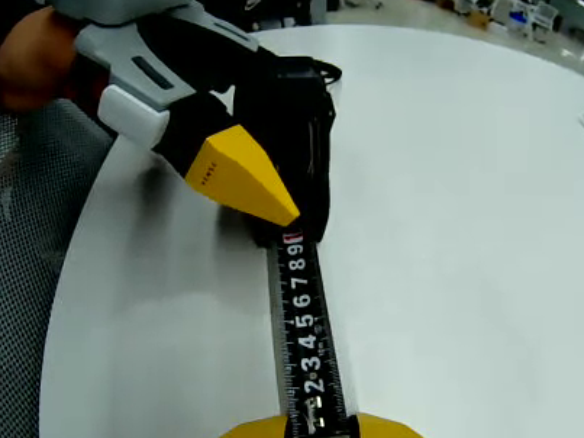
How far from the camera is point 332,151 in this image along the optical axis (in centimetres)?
21.7

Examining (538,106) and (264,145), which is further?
(538,106)

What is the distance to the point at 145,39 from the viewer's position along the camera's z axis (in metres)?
0.119

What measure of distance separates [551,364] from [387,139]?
19.2 centimetres

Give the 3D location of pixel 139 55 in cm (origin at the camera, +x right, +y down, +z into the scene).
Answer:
(-6.7, -7.3, 10.9)

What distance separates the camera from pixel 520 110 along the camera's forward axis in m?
0.264

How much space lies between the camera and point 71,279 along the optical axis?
171 millimetres

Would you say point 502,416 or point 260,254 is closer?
point 502,416

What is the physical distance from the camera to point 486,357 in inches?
4.68

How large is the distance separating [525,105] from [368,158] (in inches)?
10.00

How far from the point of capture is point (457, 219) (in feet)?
0.566

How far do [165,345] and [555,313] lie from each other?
0.224m

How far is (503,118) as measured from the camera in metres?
0.250

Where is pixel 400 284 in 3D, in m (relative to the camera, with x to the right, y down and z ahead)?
(0.056, 0.033, 0.149)

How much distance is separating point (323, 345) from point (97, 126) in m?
0.325

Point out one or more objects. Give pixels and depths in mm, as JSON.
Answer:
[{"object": "case", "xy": [297, 141], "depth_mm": 140}]

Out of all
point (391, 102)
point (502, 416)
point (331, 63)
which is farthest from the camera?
point (331, 63)

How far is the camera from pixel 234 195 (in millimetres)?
130
